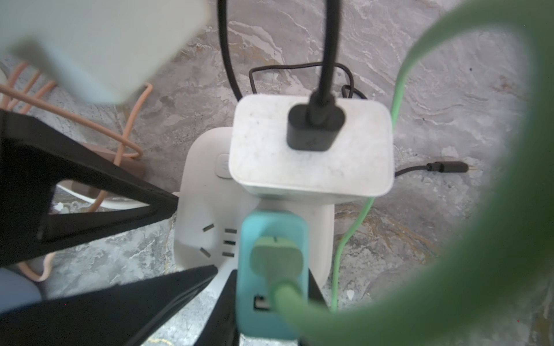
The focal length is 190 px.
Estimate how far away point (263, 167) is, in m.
0.06
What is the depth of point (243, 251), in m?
0.07
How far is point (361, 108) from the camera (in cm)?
6.5
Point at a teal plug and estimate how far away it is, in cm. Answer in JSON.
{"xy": [274, 256], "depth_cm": 6.5}
